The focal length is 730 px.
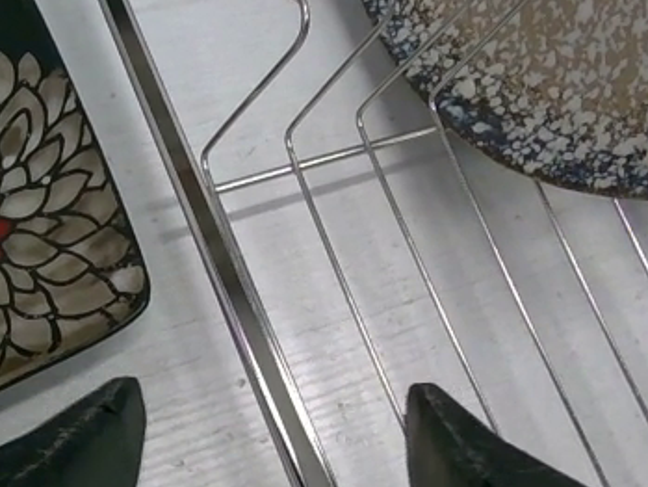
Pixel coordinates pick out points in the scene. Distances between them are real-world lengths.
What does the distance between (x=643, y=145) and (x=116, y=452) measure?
0.185m

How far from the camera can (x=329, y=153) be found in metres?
0.294

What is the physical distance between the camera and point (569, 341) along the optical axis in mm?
292

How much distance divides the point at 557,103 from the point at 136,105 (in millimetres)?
152

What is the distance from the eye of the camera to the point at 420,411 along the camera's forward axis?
0.127m

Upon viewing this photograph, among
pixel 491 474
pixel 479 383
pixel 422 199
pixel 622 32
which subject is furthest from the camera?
pixel 422 199

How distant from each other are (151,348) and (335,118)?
0.393 ft

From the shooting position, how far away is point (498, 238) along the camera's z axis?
11.84 inches

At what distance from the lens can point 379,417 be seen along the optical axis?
0.260 metres

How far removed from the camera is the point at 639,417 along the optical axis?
288 millimetres

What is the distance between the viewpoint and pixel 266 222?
27.7cm

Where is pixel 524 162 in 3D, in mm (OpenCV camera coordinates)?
(68, -27, 254)

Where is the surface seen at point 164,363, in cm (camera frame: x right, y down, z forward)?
(-5.5, 4.1, 24.7)

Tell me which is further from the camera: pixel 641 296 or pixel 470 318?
pixel 641 296

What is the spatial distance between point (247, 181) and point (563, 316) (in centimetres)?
13.7

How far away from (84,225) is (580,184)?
161mm

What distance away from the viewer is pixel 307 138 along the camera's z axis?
0.966ft

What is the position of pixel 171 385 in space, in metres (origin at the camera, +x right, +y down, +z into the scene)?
(-0.052, 0.049, 0.244)

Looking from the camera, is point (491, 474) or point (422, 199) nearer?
point (491, 474)

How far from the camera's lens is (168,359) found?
0.811 ft

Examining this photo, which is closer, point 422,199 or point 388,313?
point 388,313

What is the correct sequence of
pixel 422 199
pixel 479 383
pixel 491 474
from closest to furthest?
pixel 491 474, pixel 479 383, pixel 422 199
